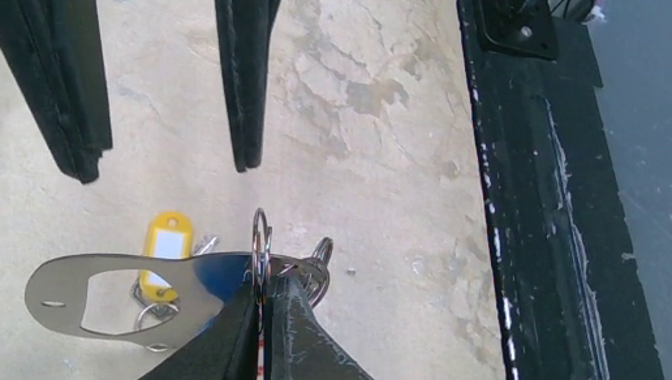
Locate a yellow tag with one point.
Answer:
(164, 241)

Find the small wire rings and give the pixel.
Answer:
(262, 242)

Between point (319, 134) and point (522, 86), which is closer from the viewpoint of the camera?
point (319, 134)

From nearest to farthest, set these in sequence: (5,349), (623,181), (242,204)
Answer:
(5,349)
(242,204)
(623,181)

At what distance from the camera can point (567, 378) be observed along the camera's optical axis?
13.45 inches

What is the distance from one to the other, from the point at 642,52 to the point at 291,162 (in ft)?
1.18

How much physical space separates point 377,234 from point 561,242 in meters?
0.14

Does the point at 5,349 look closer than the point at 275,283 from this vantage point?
No

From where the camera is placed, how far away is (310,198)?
0.33 meters

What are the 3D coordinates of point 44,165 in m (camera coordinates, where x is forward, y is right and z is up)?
(0.279, -0.151, 0.013)

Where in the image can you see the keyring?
(113,294)

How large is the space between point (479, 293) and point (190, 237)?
0.18 m

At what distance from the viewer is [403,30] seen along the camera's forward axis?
0.42 meters

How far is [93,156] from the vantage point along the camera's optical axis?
0.364ft

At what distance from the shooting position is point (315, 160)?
34.3 cm

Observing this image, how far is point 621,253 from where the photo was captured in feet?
1.30

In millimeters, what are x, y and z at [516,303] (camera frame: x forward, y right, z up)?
(353, 111, -71)

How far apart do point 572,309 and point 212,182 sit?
239 mm

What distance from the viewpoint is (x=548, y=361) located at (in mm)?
342

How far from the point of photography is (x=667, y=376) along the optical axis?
1.202 feet
